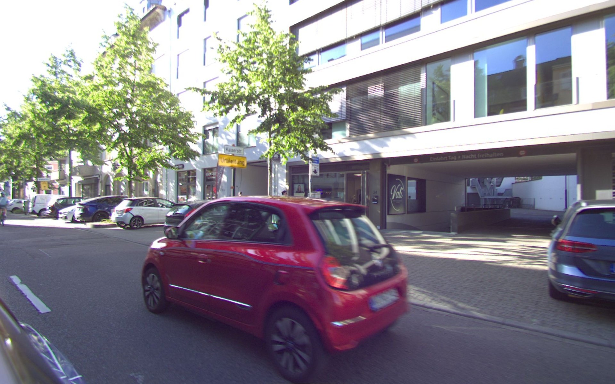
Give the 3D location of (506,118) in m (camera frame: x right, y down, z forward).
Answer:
(6.46, -2.22, 10.12)

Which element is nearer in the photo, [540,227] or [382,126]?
[382,126]

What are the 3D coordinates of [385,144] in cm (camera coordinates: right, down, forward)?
(333, -183, 1286)

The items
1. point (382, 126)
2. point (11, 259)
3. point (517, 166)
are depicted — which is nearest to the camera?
point (11, 259)

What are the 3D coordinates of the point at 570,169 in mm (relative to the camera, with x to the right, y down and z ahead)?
(14500, -1121, 17304)

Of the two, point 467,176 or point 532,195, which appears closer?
point 467,176

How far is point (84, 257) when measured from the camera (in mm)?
8214

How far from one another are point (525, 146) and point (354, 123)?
20.6 ft

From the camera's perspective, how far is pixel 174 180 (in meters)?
24.6

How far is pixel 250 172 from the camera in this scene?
70.6ft

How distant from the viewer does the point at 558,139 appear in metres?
9.25

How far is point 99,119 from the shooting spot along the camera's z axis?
585 inches

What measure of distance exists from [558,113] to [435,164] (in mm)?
6029

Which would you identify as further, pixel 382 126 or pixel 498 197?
pixel 498 197

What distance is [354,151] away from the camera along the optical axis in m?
13.8

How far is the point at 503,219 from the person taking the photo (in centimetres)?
1905

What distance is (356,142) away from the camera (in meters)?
13.7

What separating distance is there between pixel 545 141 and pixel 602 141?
157cm

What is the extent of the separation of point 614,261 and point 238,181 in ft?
61.8

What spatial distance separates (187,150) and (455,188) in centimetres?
1769

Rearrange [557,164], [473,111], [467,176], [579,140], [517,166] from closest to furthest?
[579,140] < [473,111] < [557,164] < [517,166] < [467,176]

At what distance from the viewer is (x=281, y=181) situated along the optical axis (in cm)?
1670

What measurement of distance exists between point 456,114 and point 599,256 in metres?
8.58
